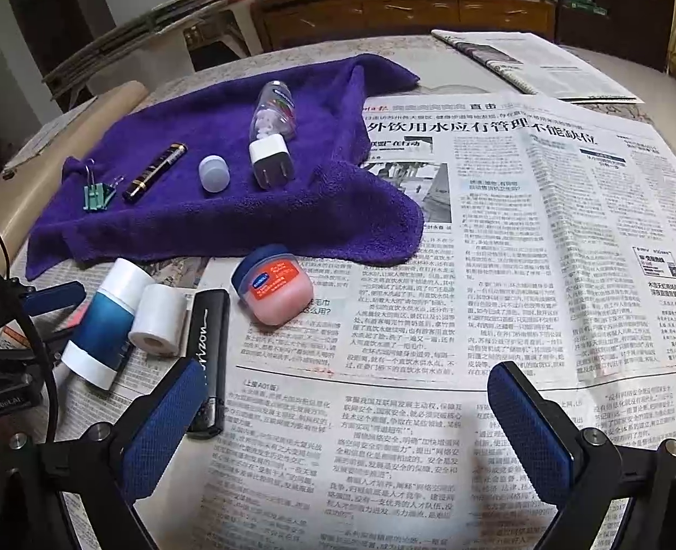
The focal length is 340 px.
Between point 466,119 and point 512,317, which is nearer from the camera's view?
point 512,317

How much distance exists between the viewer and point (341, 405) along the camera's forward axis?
0.466 ft

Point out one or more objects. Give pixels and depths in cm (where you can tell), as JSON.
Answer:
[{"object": "wooden cabinet", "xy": [394, 14], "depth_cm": 150.6}, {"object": "purple towel", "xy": [231, 205], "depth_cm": 17.9}, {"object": "black case", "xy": [206, 358]}, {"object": "blue-and-white bottle", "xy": [105, 320], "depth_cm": 16.0}, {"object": "white roll", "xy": [157, 320], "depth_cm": 16.0}, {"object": "pink jar", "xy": [274, 290], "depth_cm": 16.1}]

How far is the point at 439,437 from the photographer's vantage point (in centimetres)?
12.5

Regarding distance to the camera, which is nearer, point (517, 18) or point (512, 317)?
point (512, 317)

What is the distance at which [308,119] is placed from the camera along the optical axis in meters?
0.283

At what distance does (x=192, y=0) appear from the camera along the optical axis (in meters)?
1.079

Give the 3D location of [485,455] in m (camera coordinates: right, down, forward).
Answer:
(0.061, 0.075, 0.115)

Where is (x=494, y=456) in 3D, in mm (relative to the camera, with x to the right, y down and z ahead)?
(64, 76, 114)

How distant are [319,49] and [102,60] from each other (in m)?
1.325

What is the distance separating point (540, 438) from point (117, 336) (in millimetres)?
205

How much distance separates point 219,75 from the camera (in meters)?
0.466

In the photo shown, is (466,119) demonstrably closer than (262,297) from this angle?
No

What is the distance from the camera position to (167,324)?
16.4cm

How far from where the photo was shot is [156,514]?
4.67 inches

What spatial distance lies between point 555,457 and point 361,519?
0.086 meters

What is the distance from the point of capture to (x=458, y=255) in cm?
17.6
